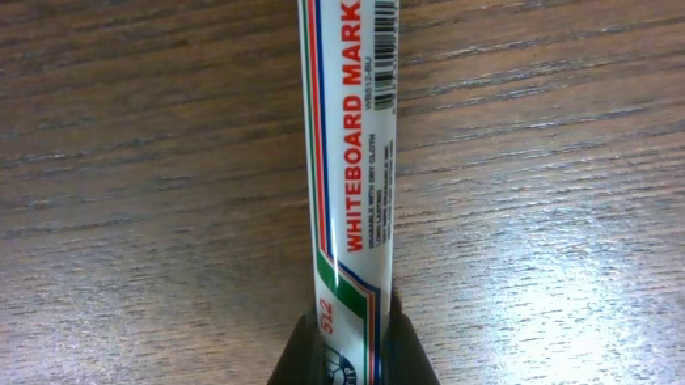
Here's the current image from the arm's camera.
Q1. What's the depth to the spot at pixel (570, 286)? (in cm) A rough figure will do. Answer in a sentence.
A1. Relative to the camera, the spot at pixel (570, 286) sits at a depth of 9 cm.

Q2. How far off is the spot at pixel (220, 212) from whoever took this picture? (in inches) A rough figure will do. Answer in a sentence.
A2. Looking through the camera, the spot at pixel (220, 212) is about 4 in away.

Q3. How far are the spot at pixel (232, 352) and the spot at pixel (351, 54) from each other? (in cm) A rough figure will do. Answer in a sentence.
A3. The real-world distance between the spot at pixel (232, 352) and the spot at pixel (351, 54) is approximately 8 cm.

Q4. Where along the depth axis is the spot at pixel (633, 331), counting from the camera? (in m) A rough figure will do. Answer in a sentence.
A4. The spot at pixel (633, 331) appears at a camera distance of 0.10 m.

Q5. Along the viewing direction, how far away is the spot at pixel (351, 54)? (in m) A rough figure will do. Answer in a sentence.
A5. Looking through the camera, the spot at pixel (351, 54) is about 0.06 m away.

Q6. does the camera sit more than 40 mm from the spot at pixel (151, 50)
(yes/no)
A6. yes

